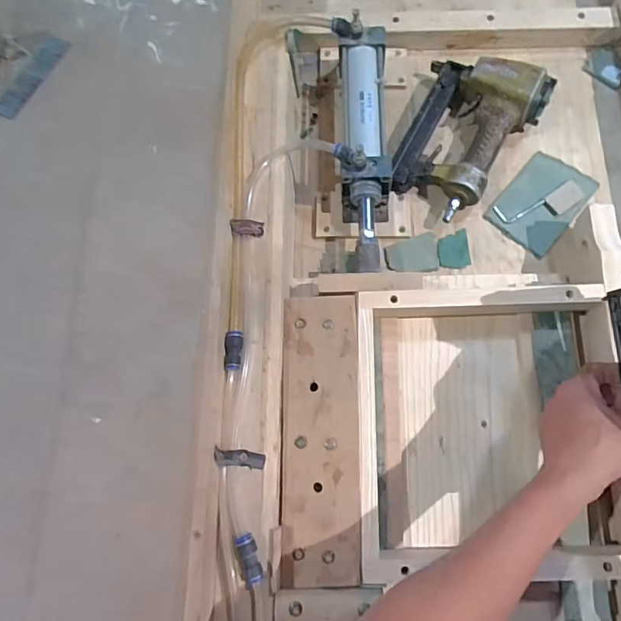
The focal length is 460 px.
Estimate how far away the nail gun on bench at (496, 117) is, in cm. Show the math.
Endpoints: (512, 59), (446, 221)
True span ≈ 22.8 cm
Span in the image = √((512 − 446)² + (221 − 59)²) = 175 px
Depth = focal length × true span / span in the image = 460 × 22.8 / 175 = 59.9 cm
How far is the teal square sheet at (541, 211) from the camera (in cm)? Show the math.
Endpoints: (571, 165), (511, 240)
True span ≈ 12.5 cm
Span in the image = √((571 − 511)² + (240 − 165)²) = 96 px
Depth = focal length × true span / span in the image = 460 × 12.5 / 96 = 59.9 cm
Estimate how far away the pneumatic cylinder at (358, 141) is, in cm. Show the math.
Endpoints: (357, 11), (370, 272)
True span ≈ 32.6 cm
Span in the image = √((370 − 357)² + (272 − 11)²) = 261 px
Depth = focal length × true span / span in the image = 460 × 32.6 / 261 = 57.5 cm
